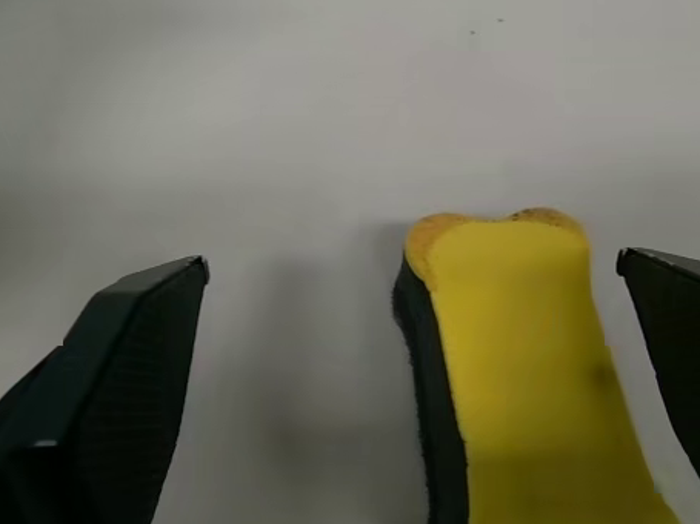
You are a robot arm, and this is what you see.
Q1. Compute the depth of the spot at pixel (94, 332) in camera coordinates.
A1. 7.1cm

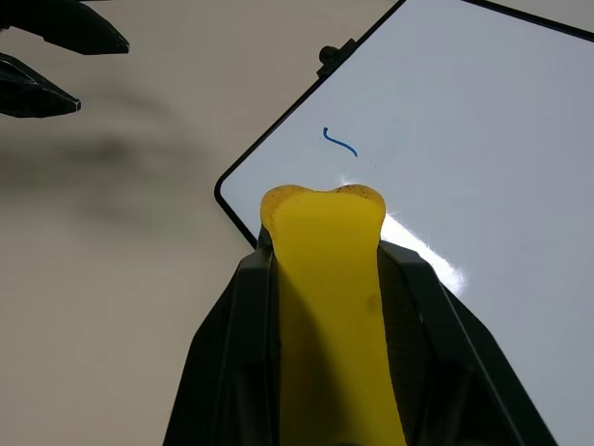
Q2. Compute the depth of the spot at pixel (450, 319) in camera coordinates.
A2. 6.8cm

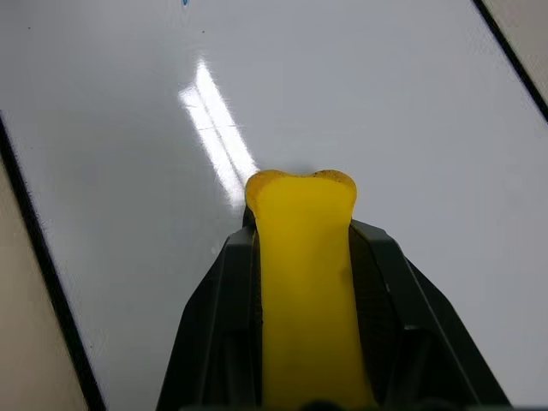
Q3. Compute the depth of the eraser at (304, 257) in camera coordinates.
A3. 8.6cm

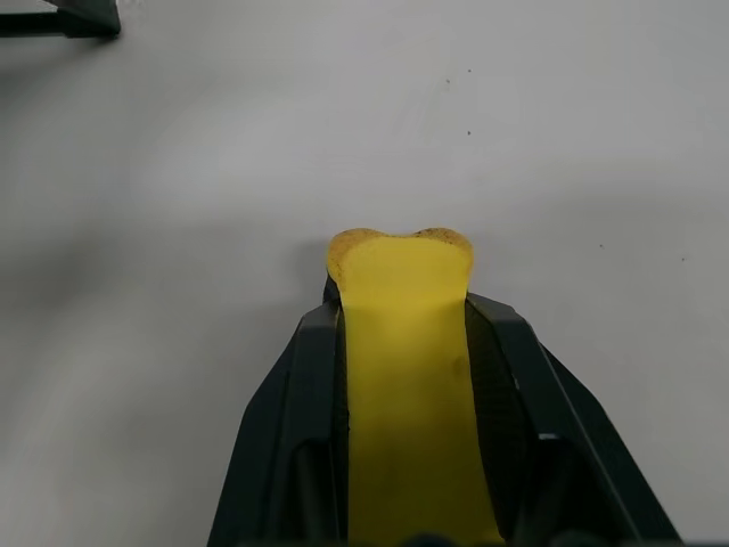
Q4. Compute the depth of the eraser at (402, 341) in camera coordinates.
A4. 9.1cm

